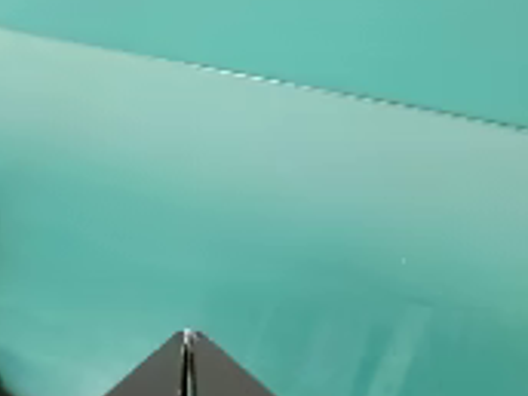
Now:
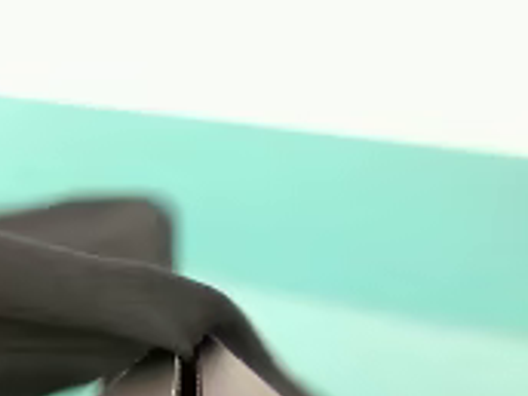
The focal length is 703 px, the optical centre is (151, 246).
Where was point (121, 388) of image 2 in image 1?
on the gripper
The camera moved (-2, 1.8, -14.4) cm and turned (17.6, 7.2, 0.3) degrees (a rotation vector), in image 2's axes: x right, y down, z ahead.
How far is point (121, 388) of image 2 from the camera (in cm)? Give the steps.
Same point in image 1: it moves with the camera, so can't triangulate
Depth by eye ~ 13.2 cm
